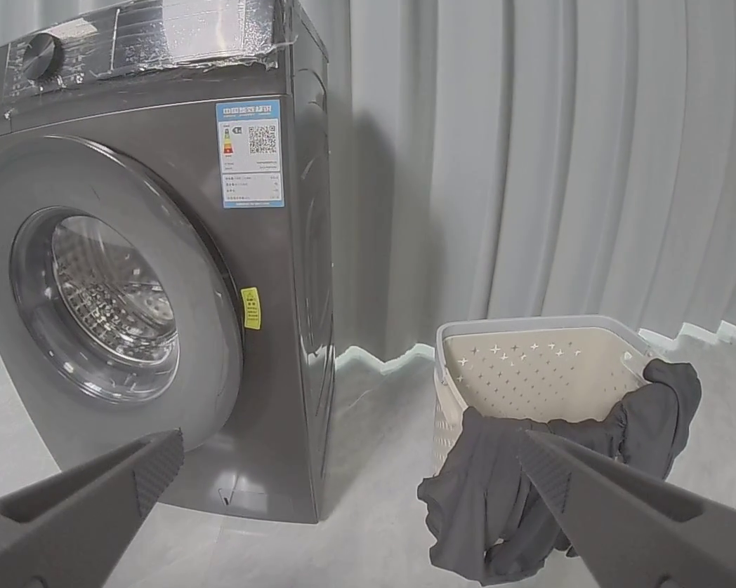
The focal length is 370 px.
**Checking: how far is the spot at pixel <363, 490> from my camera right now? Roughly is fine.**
Seen from the camera, the spot at pixel <363, 490> lies at a depth of 28 inches.

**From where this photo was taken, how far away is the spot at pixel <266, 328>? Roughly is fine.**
In this image, the depth of the spot at pixel <266, 328> is roughly 17 inches.

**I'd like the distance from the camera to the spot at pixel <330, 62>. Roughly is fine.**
The distance between the camera and the spot at pixel <330, 62> comes out to 29 inches.

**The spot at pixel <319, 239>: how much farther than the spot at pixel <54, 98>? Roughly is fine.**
Taking the spot at pixel <54, 98> as the reference, the spot at pixel <319, 239> is farther away by 11 inches.

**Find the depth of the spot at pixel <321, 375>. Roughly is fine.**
The distance between the lens and the spot at pixel <321, 375> is 25 inches.

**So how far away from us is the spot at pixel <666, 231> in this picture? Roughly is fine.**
The estimated depth of the spot at pixel <666, 231> from the camera is 40 inches.

